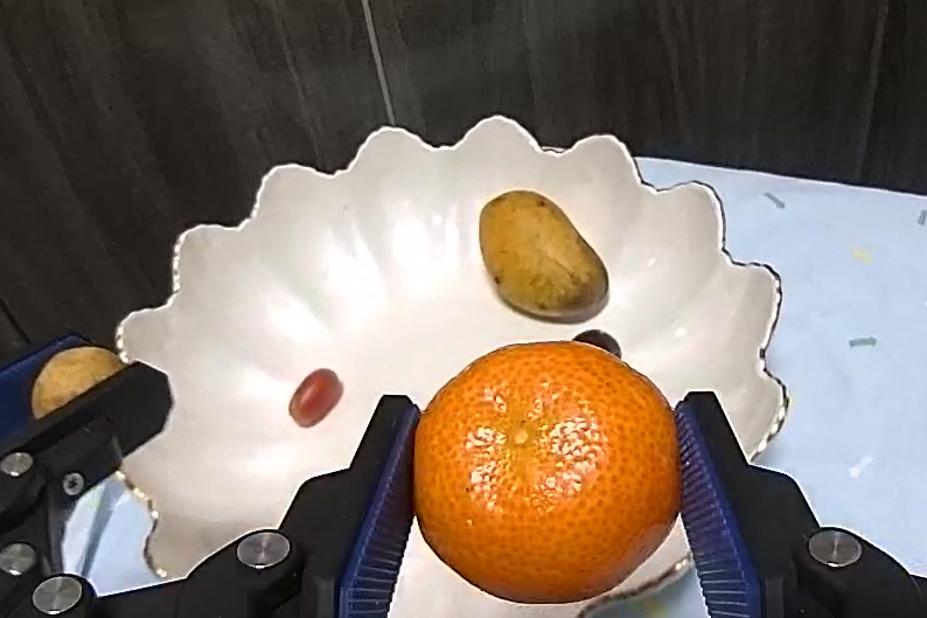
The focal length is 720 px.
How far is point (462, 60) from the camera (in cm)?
51.0
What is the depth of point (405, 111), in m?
0.522
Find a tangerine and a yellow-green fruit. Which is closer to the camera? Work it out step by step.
Tangerine: at (544, 459), depth ≈ 9.8 cm
Yellow-green fruit: at (544, 269), depth ≈ 34.2 cm
Depths: 9.8 < 34.2
Answer: tangerine
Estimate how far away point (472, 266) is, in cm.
38.4
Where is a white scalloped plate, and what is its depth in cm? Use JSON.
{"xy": [356, 269], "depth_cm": 37.9}
